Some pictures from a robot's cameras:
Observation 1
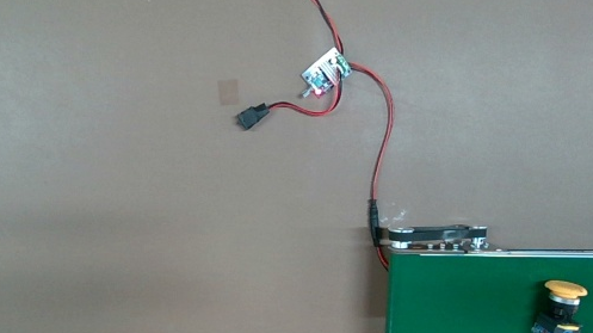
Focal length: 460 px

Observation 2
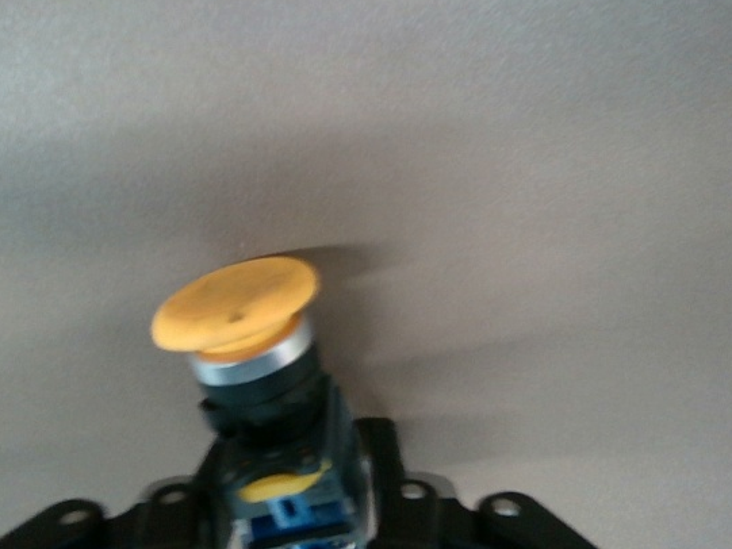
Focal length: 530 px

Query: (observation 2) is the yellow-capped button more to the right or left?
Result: left
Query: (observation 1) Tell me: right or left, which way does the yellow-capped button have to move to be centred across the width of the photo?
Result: left
